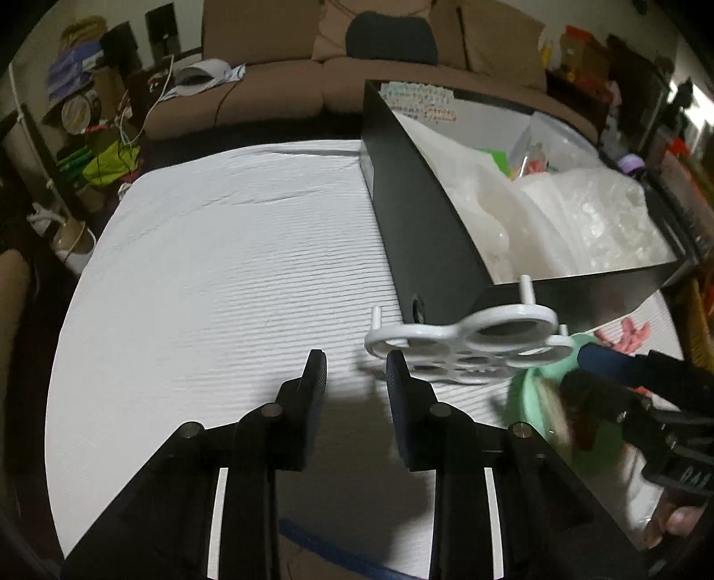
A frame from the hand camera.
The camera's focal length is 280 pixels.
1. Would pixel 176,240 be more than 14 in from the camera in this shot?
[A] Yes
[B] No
[B]
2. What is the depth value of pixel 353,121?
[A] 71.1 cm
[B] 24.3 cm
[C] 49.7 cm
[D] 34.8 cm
[A]
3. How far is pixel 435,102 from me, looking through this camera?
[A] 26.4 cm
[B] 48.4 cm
[A]
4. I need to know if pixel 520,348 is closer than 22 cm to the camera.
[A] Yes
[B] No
[A]
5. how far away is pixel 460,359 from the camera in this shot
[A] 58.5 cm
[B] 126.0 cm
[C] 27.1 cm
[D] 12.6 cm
[D]
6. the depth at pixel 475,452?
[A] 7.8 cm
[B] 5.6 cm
[B]
